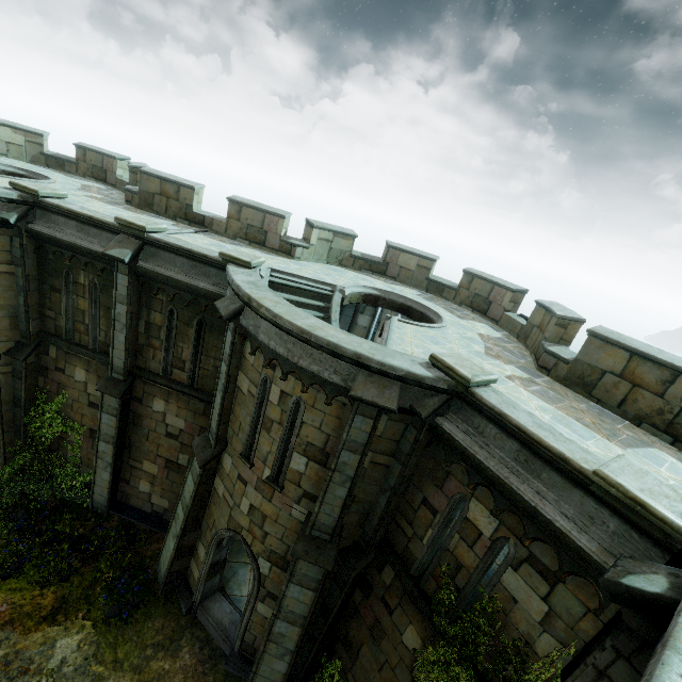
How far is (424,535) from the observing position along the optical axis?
7215 mm

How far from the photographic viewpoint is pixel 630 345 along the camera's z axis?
23.7 feet

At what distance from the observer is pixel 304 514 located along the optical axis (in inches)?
324

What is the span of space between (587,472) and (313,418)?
482 centimetres

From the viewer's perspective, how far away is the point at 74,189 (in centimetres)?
1336

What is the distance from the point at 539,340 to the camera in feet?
32.0

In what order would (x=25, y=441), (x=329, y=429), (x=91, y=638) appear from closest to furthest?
(x=329, y=429), (x=91, y=638), (x=25, y=441)

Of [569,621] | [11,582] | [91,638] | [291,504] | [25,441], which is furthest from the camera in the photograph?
[25,441]

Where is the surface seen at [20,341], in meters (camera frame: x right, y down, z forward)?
(-10.83, 0.02, 11.53)

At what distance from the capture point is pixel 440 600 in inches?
257

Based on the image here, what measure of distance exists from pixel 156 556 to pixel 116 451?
12.8ft

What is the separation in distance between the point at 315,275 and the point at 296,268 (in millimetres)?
773

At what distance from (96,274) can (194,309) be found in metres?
3.38

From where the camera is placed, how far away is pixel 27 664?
8.68 m

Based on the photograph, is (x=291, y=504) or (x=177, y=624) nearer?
(x=291, y=504)

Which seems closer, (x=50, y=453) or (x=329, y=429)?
(x=329, y=429)

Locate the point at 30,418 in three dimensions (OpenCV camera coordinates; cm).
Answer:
(-1098, 273, 1205)

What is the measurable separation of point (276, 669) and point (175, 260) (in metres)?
11.2

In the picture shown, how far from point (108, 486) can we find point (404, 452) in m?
11.4

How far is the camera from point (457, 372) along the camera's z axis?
6.09 m

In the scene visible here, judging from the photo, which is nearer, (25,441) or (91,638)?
(91,638)

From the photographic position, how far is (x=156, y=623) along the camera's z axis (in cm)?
1029

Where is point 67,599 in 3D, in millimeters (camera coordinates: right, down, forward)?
(-8072, 7631, 10070)
